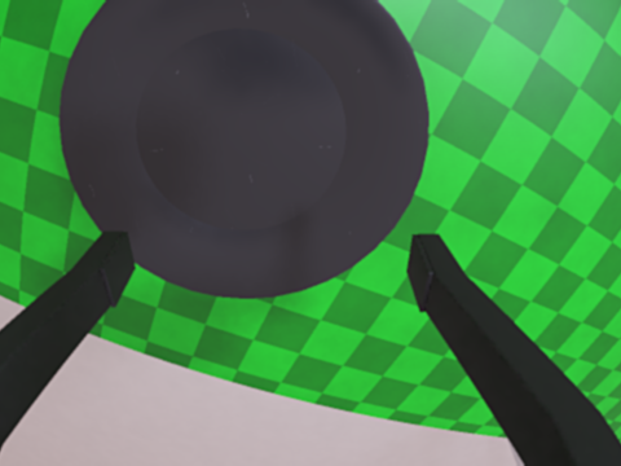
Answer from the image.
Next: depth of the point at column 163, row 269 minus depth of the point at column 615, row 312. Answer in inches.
-2.8
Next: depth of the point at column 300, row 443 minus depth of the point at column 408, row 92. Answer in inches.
52.2
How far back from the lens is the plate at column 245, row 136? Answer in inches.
9.9
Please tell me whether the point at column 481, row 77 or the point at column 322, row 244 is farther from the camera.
point at column 322, row 244
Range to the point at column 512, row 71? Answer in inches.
9.4
